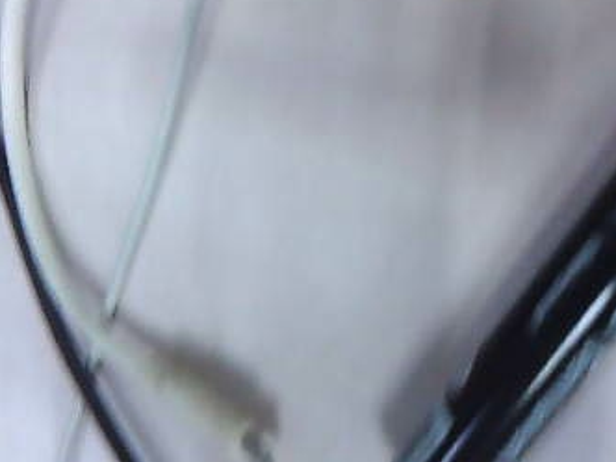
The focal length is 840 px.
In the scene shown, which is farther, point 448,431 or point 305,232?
point 305,232

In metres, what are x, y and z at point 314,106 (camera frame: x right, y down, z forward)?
(0.001, -0.025, 0.167)

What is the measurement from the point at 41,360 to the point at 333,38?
0.13m

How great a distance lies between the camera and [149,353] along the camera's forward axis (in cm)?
21.1

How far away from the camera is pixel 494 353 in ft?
0.45

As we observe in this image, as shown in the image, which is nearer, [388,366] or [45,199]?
[388,366]

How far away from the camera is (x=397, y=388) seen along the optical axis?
0.556 feet

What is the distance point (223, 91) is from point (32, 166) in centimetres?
6.7

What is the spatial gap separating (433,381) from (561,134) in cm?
5.6

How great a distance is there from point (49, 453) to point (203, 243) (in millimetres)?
89

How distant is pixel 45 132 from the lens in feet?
0.72

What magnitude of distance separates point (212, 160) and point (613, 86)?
90 millimetres

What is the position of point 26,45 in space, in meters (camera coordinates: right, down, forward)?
(-0.068, -0.046, 0.216)

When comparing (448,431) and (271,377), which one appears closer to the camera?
(448,431)

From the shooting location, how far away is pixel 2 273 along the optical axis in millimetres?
241

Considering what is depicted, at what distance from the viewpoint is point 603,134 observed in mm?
133

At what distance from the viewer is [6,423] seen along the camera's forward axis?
0.836 ft

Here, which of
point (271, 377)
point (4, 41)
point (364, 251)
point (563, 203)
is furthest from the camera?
point (4, 41)

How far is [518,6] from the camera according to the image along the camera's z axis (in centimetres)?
13.7

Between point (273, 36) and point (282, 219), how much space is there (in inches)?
1.49

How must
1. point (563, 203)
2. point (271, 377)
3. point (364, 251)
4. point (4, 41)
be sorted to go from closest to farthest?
1. point (563, 203)
2. point (364, 251)
3. point (271, 377)
4. point (4, 41)

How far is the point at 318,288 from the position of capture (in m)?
0.18

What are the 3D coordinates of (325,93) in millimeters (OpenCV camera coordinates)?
(3, -27, 165)
